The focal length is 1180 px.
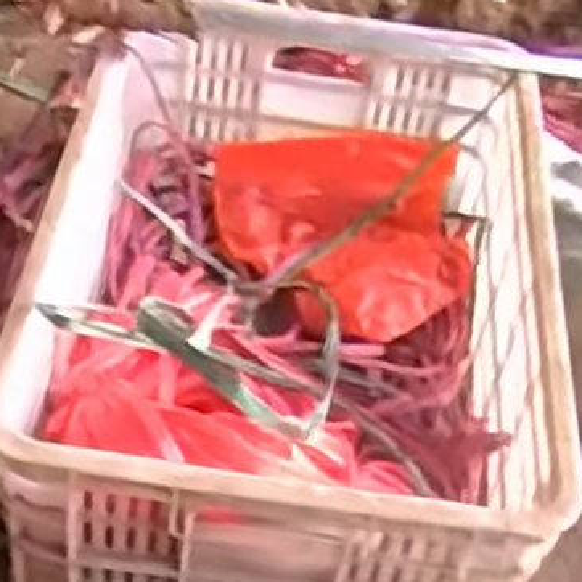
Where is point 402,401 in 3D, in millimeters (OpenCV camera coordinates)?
(87, 86, 918)

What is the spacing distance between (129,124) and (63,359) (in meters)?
0.314

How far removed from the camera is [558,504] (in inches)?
26.36

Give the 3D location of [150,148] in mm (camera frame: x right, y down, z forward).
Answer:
(-130, -131, 1085)

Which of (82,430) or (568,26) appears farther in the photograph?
(568,26)

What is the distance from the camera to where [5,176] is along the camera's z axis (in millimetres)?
1273

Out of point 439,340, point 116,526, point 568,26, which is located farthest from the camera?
point 568,26

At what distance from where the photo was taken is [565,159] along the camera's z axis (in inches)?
45.19

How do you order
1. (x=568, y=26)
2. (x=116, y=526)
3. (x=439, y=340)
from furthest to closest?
1. (x=568, y=26)
2. (x=439, y=340)
3. (x=116, y=526)

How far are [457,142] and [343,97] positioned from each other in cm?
11.4

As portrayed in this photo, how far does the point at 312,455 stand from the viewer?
72.5cm

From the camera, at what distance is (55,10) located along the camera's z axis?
36.74 inches

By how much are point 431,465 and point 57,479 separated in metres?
0.295

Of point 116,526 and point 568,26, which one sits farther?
point 568,26

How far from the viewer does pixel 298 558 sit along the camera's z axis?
0.719 m

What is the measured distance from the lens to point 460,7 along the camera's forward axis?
143.5cm

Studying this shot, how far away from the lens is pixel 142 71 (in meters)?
1.003

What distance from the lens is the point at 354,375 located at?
0.912 metres

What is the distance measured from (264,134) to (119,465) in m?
0.525

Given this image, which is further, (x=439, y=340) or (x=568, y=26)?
(x=568, y=26)

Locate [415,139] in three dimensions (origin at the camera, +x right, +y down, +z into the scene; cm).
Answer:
(11.4, -13.9, 108.2)

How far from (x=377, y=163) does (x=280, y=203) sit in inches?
3.72

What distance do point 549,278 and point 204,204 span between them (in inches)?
15.64
